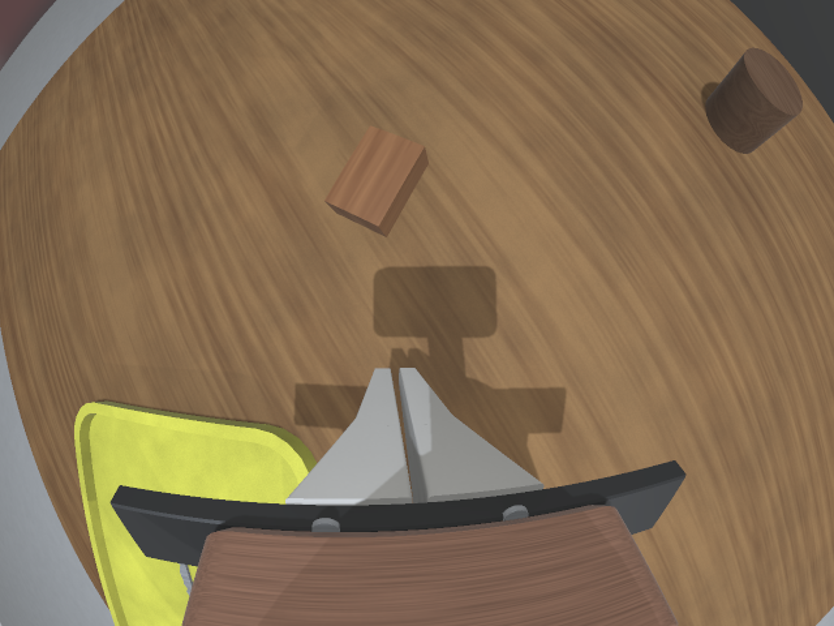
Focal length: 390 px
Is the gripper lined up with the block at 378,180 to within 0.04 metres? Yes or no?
no
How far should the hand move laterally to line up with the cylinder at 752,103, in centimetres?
18 centimetres to the right
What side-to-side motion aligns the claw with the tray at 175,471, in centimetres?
12 centimetres to the left
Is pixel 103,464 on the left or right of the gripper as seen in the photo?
left
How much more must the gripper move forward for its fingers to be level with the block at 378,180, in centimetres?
about 8 centimetres
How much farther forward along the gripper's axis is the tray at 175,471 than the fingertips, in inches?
about 2 inches
